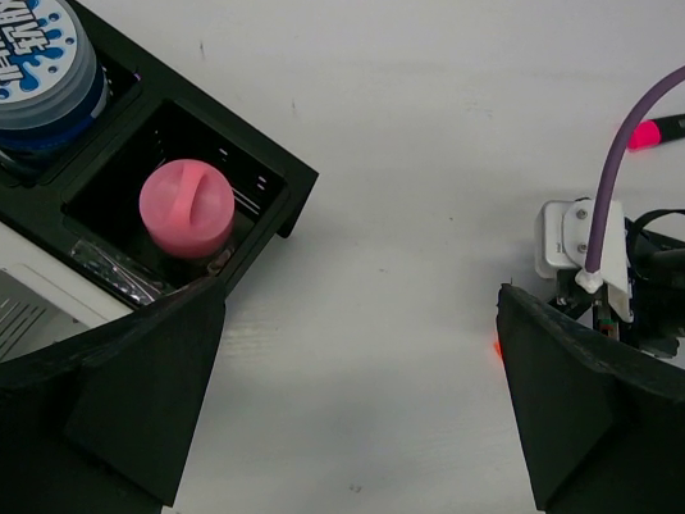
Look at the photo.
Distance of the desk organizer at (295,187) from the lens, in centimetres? 26.4 centimetres
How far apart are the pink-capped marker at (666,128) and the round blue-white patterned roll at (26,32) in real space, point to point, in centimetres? 53.7 centimetres
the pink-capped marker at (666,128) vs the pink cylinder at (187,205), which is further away The pink-capped marker
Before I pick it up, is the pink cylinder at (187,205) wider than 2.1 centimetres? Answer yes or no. Yes
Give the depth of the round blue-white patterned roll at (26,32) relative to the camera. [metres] 0.210 metres
